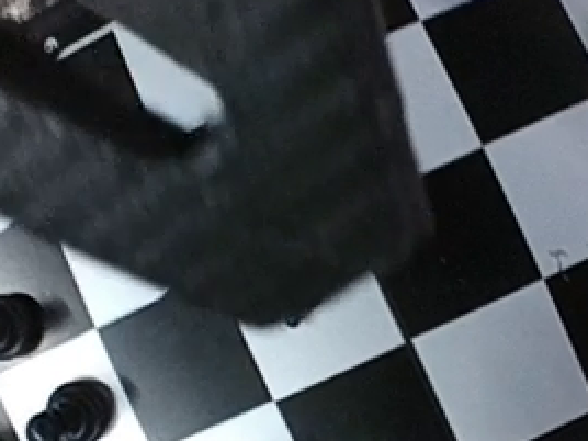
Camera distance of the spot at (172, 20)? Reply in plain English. The estimated depth of the spot at (172, 20) from the camera is 3.4 inches.
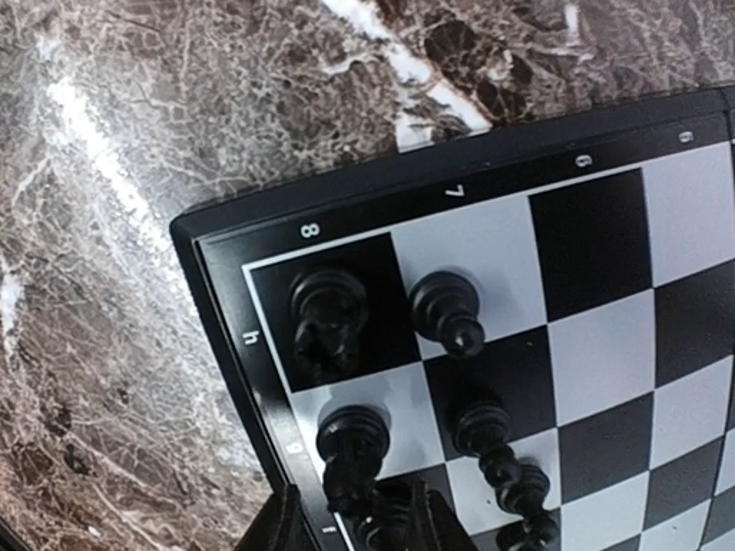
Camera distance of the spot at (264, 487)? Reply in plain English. The estimated depth of the spot at (264, 487) from the camera is 5.5 inches.
